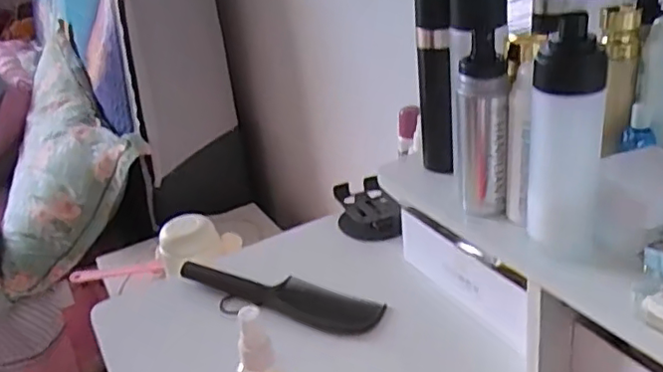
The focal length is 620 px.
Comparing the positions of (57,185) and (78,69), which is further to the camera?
(78,69)

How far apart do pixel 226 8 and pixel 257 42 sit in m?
0.112

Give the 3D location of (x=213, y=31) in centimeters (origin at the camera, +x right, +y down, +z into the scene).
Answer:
(-23.0, -30.2, 120.5)

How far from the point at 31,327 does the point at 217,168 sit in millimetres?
459

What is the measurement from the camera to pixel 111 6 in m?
1.105

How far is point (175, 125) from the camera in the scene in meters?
1.195

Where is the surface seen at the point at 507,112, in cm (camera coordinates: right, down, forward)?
(12.4, -5.1, 43.4)

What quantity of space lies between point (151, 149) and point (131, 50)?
18.8cm

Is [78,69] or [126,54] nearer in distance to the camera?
[126,54]

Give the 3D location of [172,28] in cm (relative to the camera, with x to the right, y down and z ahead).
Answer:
(-29.7, -29.5, 115.4)

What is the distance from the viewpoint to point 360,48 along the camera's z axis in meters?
0.934

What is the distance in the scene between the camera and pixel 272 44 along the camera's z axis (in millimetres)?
1033

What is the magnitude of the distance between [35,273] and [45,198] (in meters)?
0.142

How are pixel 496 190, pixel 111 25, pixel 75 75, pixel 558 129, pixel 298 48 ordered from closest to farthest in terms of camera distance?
pixel 558 129
pixel 496 190
pixel 298 48
pixel 111 25
pixel 75 75

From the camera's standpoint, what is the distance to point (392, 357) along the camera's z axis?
543mm

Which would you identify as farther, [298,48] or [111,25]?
[111,25]

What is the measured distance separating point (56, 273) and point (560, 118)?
1.040 meters

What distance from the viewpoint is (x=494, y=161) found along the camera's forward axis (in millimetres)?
457

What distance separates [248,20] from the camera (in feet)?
3.532

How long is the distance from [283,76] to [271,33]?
0.073 meters

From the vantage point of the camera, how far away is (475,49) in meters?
0.433

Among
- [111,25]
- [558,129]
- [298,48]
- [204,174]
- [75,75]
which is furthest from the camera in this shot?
[75,75]

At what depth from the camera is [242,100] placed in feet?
3.953
